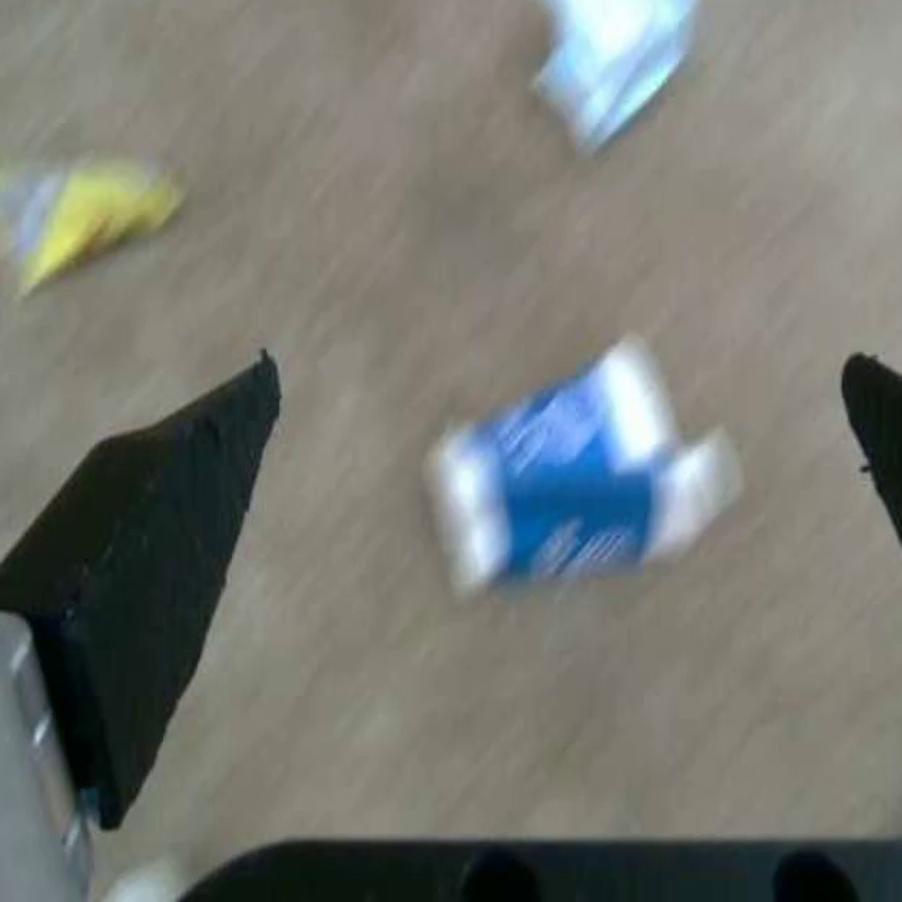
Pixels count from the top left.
- Work out how far the carton is from the camera's viewpoint. No need to be exact.
- 319 mm.
- Longest visible extent of the carton? No need to be exact.
- 129 mm.
